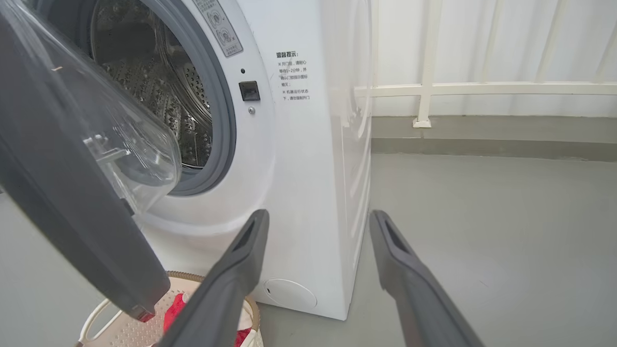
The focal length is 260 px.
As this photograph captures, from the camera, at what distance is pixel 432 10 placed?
1001mm

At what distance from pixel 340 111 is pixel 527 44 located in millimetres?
1137

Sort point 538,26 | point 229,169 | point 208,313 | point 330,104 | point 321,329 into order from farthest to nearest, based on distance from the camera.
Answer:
point 538,26, point 321,329, point 229,169, point 330,104, point 208,313

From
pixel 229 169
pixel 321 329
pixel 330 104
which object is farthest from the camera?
pixel 321 329

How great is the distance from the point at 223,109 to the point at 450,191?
0.844m

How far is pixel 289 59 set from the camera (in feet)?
0.878

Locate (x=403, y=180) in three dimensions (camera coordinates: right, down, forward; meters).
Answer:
(0.366, 0.027, 0.980)

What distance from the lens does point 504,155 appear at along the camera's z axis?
3.400ft

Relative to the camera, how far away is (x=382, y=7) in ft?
3.626

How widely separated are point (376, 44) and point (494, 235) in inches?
35.99

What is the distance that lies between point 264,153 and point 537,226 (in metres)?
0.827

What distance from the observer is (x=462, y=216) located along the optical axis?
2.546ft

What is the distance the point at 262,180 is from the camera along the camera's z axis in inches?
14.85

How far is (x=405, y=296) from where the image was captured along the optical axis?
0.071m

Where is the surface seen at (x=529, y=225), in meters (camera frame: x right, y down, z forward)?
(0.645, 0.151, 0.705)

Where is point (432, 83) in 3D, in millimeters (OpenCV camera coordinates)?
(534, -391, 1123)

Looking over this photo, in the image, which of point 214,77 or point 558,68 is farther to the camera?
point 558,68

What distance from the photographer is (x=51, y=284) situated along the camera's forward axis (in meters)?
0.717

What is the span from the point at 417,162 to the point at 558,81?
0.637m

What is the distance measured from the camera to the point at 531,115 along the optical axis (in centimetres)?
117.7

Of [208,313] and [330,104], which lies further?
[330,104]

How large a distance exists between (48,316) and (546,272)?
4.195 feet

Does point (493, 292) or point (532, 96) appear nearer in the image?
point (493, 292)
